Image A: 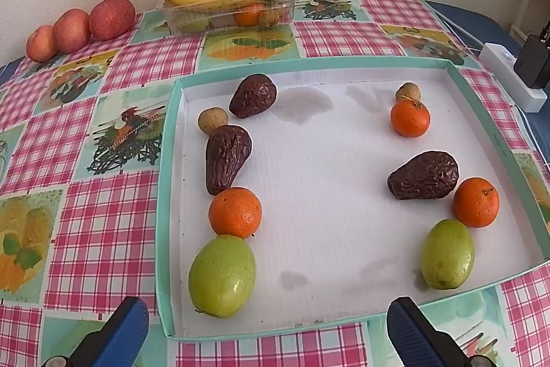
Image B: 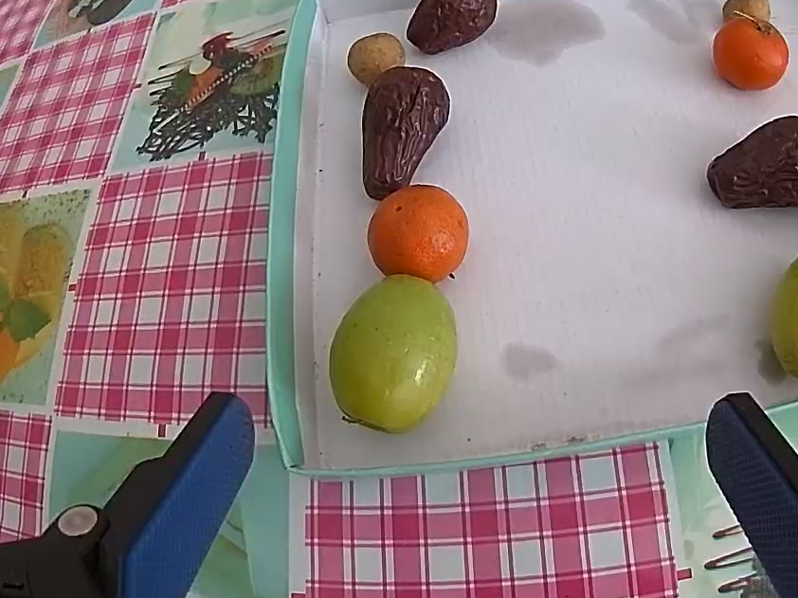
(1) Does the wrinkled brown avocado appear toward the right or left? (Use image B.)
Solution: right
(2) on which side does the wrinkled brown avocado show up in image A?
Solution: right
